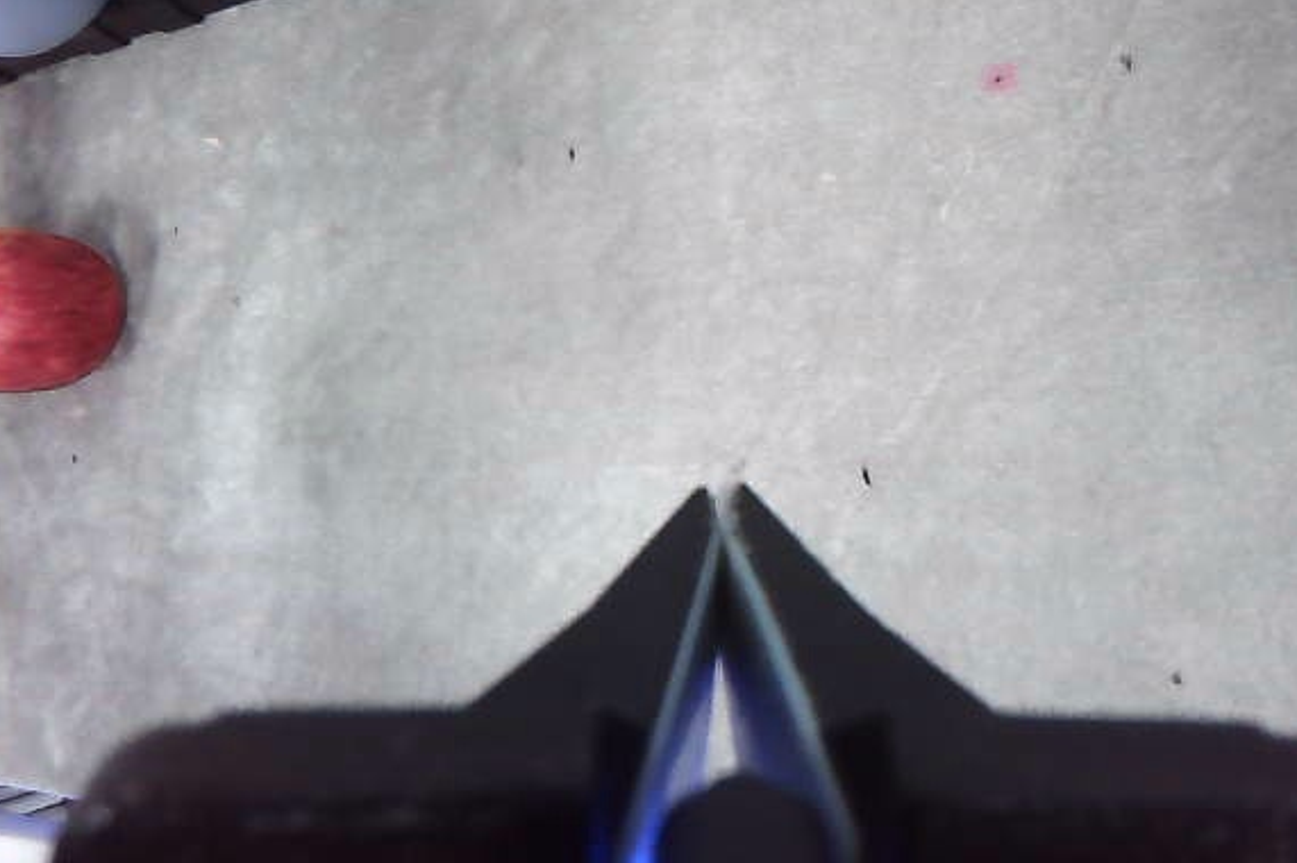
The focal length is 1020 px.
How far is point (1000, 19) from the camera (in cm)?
32.6
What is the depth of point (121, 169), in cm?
49.7
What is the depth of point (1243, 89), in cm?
29.5
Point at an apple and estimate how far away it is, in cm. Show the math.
Position in the image: (51, 289)
Opposite edges: (53, 235), (53, 387)
Apparent size = 387 − 235 = 152 px
Real size ≈ 6.8 cm
Distance = focal length × real size ÷ apparent size = 1020 × 6.8 ÷ 152 = 45.6 cm
